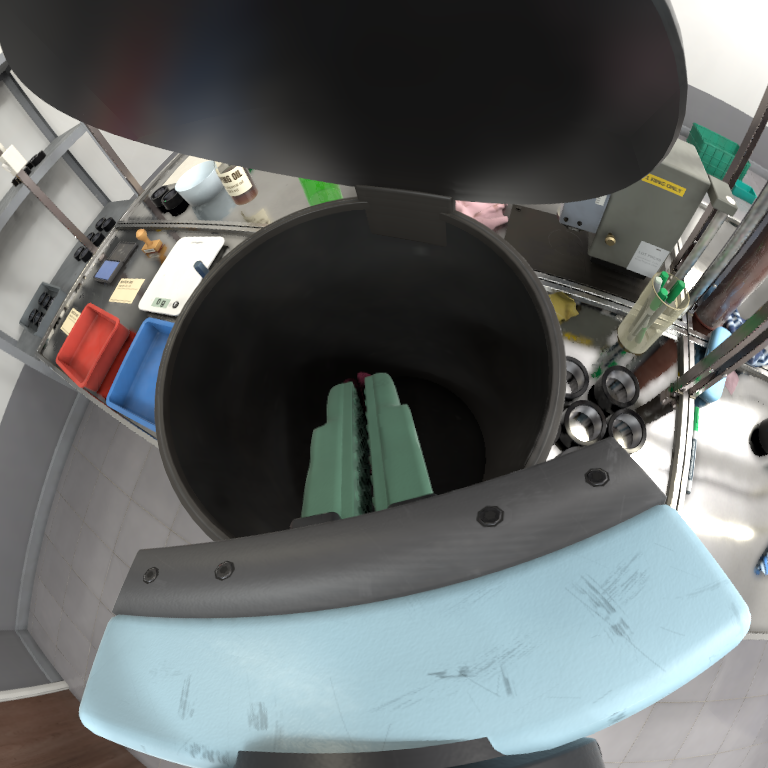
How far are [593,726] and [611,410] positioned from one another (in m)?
0.551

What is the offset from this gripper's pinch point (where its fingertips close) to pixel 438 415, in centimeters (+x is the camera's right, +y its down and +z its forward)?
(8.3, 3.7, 34.7)

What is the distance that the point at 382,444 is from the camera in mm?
104

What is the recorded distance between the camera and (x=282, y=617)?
0.048 m

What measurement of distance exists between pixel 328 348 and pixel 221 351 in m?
0.153

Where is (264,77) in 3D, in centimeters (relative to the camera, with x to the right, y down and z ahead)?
(-3.8, -9.8, 8.3)

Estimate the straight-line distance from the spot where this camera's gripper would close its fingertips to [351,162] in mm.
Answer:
130

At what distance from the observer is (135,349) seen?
24.75 inches

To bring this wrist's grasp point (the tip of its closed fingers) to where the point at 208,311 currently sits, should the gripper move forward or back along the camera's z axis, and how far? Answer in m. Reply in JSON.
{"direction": "forward", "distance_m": 0.092}

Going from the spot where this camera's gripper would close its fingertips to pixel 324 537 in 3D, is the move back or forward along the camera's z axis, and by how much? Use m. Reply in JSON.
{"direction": "back", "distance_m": 0.090}

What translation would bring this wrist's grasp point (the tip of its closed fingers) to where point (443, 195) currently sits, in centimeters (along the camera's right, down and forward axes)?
(4.6, -12.6, 5.6)

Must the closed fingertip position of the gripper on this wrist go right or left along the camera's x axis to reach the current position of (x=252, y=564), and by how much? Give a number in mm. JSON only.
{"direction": "left", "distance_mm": 17}

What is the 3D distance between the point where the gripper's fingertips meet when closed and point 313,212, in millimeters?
164

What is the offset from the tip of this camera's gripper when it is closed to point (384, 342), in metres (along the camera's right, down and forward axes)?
(0.009, -0.056, 0.282)

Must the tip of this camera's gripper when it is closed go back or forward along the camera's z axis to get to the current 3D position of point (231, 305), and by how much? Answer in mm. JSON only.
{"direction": "forward", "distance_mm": 112}

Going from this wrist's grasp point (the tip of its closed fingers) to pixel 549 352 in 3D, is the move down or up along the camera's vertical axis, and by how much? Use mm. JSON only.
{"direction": "up", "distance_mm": 23}

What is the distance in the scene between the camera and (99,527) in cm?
133.2

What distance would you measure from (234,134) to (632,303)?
0.647 metres

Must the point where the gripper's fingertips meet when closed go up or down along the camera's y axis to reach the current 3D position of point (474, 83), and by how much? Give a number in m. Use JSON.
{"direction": "up", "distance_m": 0.088}

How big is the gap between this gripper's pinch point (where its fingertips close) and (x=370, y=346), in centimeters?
29.2
